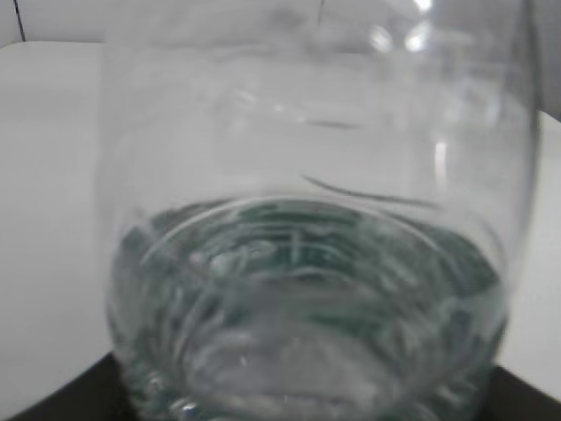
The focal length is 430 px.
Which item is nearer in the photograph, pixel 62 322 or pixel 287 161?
pixel 62 322

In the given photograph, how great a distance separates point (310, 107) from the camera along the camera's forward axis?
0.399 meters

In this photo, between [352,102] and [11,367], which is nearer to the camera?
[11,367]

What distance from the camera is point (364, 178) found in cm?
30.3

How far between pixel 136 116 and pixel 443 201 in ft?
0.829

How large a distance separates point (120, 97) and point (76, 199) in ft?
0.562

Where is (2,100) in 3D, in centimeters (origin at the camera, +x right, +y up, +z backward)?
(-24.8, 9.8, -38.9)

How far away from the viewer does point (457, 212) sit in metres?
0.275

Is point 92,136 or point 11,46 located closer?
point 92,136

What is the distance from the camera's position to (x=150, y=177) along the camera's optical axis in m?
0.288

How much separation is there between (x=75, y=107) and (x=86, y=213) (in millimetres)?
174

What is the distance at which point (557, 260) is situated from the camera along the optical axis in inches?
9.55

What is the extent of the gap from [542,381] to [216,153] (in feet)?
0.772

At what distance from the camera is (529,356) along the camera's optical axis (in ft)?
0.612

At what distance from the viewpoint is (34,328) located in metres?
0.185

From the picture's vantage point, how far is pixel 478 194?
29.4 centimetres

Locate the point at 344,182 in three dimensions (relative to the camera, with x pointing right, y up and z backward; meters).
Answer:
(0.044, 0.019, -0.297)

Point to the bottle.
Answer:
(315, 263)
